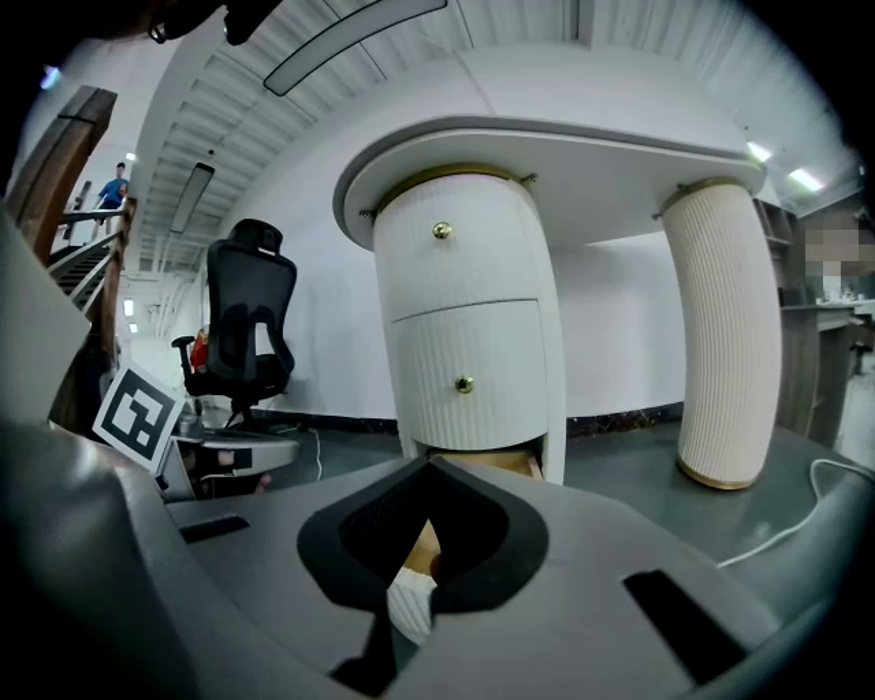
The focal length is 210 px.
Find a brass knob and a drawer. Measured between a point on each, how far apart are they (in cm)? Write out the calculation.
Brass knob: pixel (442, 230), depth ≈ 26.5 cm
Drawer: pixel (494, 343), depth ≈ 28.3 cm
Difference in the image plane ≈ 17.7 cm
Depth difference = 28.3 − 26.5 = 1.8 cm
Distance = √(difference in the image plane² + depth difference²) = √(17.7² + 1.8²) = 17.8 cm
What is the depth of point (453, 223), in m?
0.28
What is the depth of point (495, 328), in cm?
28.2
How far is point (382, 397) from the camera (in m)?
0.97
